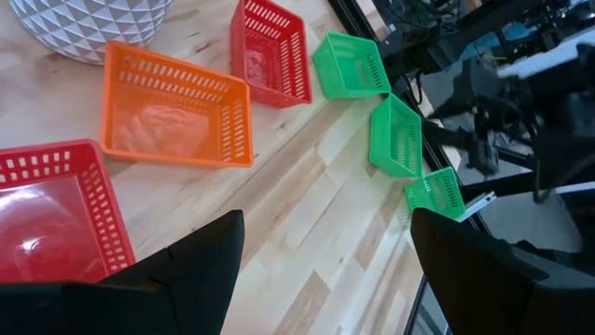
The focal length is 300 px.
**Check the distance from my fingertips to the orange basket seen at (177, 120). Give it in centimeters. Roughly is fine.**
32 cm

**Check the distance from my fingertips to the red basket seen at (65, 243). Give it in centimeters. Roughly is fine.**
28 cm

